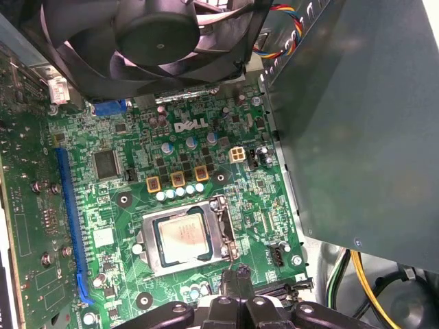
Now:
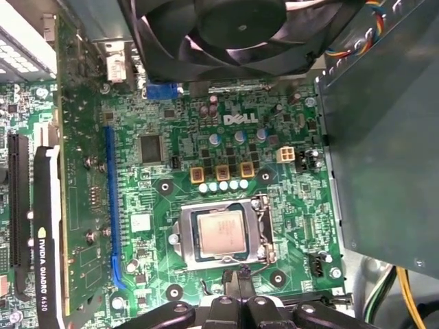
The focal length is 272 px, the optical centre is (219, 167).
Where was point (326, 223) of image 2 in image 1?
[283, 215]
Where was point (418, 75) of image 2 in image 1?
[333, 71]
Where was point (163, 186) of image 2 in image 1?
[122, 198]
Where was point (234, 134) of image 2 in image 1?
[185, 141]
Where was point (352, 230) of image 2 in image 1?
[308, 218]
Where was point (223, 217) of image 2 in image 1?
[183, 222]
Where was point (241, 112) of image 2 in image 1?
[191, 118]
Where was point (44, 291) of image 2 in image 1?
[0, 319]
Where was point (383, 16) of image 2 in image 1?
[301, 18]
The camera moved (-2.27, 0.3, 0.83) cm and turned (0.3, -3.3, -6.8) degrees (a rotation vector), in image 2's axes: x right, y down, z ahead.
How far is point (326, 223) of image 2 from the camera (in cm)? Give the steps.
Same point in image 1: (283, 215)
Lens distortion: small
With the camera's turn undone = (283, 215) rotated by (-0.3, 3.3, 6.8) degrees = (293, 225)
Disparity in x = 293 - 326 = -33 px
Pixels from centre = 293 - 219 = 74 px
Depth = (focal length · move right - pixels from centre · move ahead) / disparity = (272 · (-2.27) - 74 · 0.83) / (-33) = (-617.44 - 61.42) / (-33) = -678.86 / (-33) = 20.6 cm
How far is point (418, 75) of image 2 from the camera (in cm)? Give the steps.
Same point in image 1: (333, 71)
Lens distortion: small
With the camera's turn undone = (333, 71) rotated by (-0.3, 3.3, 6.8) degrees = (363, 85)
Disparity in x = 363 - 418 = -55 px
Pixels from centre = 363 - 219 = 144 px
Depth = (focal length · move right - pixels from centre · move ahead) / disparity = (272 · (-2.27) - 144 · 0.83) / (-55) = (-617.44 - 119.52) / (-55) = -736.96 / (-55) = 13.4 cm
